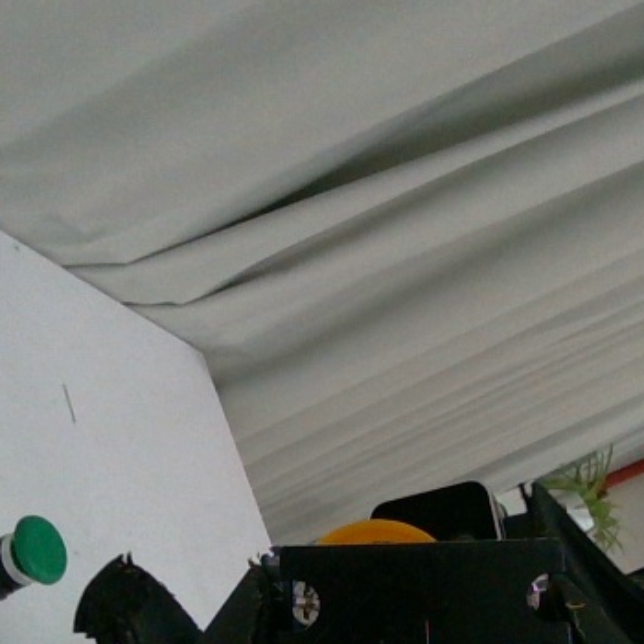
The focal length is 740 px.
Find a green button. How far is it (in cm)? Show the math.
Position in the image: (41, 552)
Edge pixels: (16, 527), (63, 573)
Apparent span = √((63 - 16)² + (573 - 527)²) = 66 px
True span ≈ 3.5 cm
Depth = focal length · true span / apparent span = 740 · 3.5 / 66 = 39.2 cm
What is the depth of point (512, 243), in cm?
97.3
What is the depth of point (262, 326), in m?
0.93
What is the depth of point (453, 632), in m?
0.08
